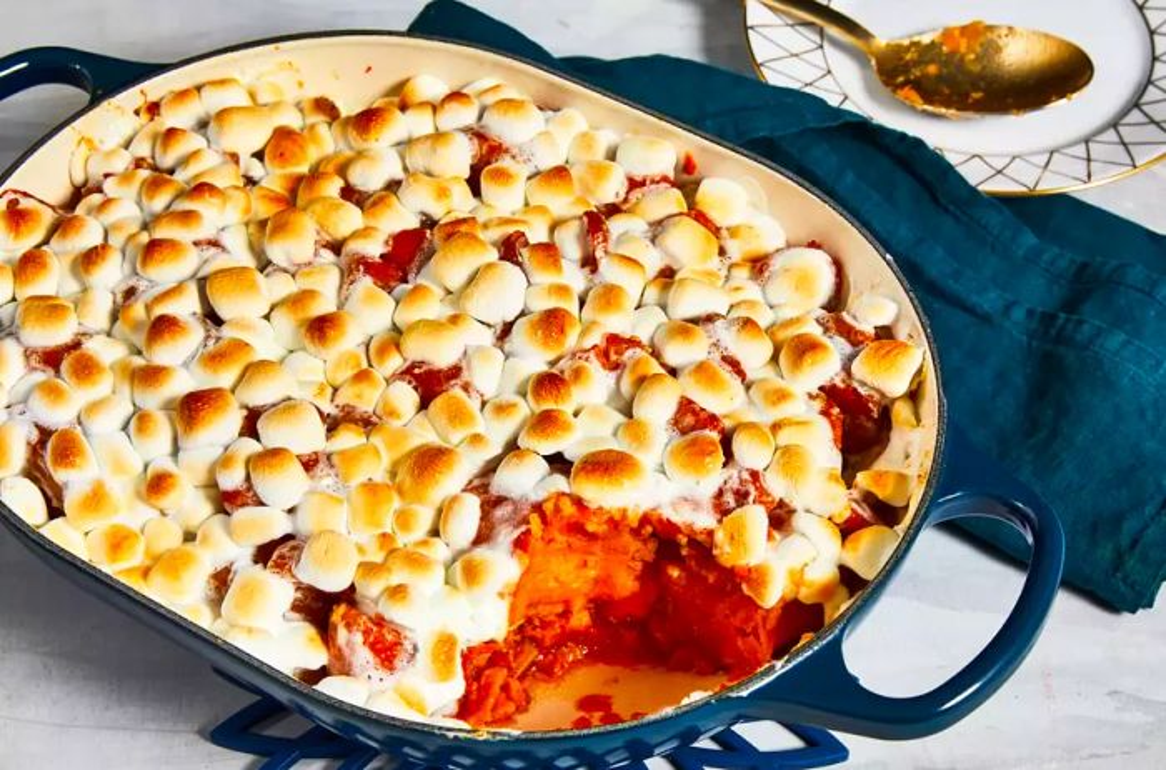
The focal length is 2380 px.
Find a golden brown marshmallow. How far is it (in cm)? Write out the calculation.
Position in the image: (608, 479)
Endpoints: (572, 475), (647, 482)
Size in pixels = √((647 − 572)² + (482 − 475)²) = 75 px
Actual size ≈ 1.9 cm
Distance = focal length × actual size ÷ size in pixels = 2380 × 1.9 ÷ 75 = 60.3 cm
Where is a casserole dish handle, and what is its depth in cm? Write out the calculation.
Position in the image: (973, 680)
Endpoints: (830, 727), (1043, 504)
Size in pixels = √((1043 − 830)² + (727 − 504)²) = 308 px
Actual size ≈ 7.3 cm
Distance = focal length × actual size ÷ size in pixels = 2380 × 7.3 ÷ 308 = 56.4 cm
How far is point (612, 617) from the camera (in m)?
0.649
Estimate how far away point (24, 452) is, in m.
0.615
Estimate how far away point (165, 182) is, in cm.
67.1
